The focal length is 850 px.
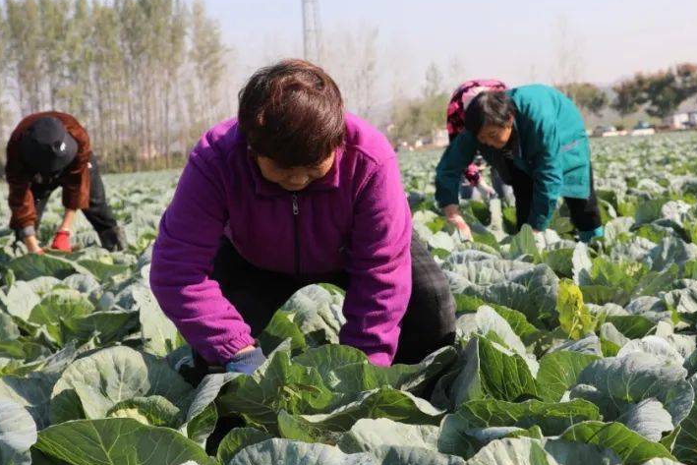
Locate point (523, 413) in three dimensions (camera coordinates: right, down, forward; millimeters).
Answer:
(379, 391, 1842)

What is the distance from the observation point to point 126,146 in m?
54.7

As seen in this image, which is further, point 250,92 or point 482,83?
point 482,83

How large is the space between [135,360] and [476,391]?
3.15 ft

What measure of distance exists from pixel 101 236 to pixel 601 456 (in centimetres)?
601

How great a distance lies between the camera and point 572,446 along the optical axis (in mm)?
1592

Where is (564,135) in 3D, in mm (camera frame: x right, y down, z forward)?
(1365, -614, 5347)

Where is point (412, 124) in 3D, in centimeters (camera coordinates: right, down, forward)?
(504, -853, 6706)

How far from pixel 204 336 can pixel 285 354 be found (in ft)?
1.32

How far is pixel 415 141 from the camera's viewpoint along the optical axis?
2658 inches

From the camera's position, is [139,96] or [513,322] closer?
[513,322]

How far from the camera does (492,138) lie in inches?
190

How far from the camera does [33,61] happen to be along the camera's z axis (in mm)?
51800

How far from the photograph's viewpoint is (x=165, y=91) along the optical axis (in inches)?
2257

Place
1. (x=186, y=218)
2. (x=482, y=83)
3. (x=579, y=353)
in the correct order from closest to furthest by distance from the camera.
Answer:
(x=579, y=353)
(x=186, y=218)
(x=482, y=83)

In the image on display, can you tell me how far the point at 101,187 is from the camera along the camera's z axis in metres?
7.02

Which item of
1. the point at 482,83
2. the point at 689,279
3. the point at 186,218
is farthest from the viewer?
the point at 482,83

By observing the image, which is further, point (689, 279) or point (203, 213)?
point (689, 279)

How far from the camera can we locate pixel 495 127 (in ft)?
15.5

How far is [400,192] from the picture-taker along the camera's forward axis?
2.57m

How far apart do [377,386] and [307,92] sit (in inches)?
31.1

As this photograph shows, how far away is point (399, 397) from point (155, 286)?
868 mm

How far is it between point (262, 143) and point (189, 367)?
94 cm
